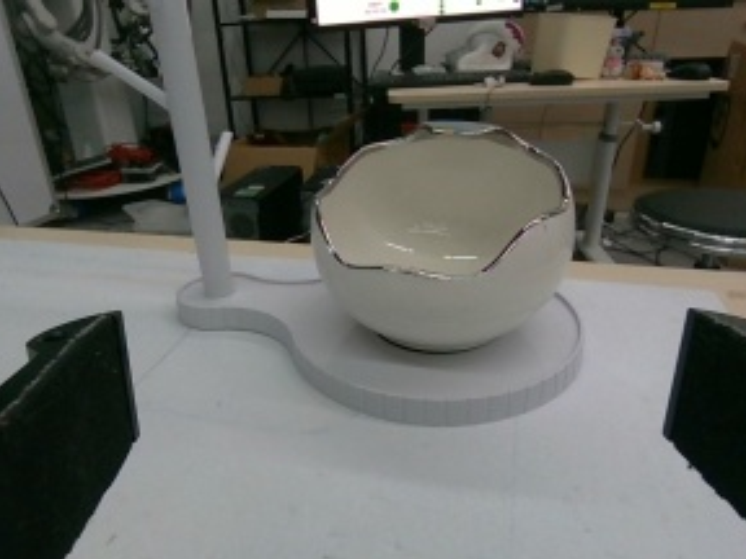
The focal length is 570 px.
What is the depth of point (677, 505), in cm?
21.6
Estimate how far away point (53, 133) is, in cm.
285.6
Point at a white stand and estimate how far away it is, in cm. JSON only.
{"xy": [483, 384], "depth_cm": 27.1}
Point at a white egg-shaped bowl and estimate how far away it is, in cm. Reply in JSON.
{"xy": [444, 216], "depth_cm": 33.9}
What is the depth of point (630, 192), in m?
2.23
